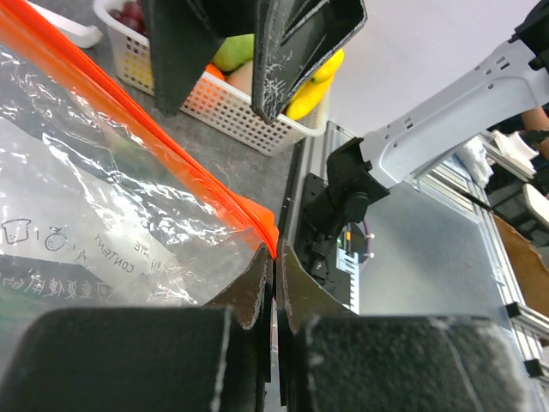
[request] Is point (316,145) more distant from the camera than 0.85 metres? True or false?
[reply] false
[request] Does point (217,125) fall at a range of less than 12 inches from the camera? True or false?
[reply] false
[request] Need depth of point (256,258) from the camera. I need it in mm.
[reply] about 124 millimetres
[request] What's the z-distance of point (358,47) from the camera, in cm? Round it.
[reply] about 63 centimetres
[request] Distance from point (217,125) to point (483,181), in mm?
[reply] about 833 millimetres
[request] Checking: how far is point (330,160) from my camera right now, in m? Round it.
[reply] about 0.47 metres
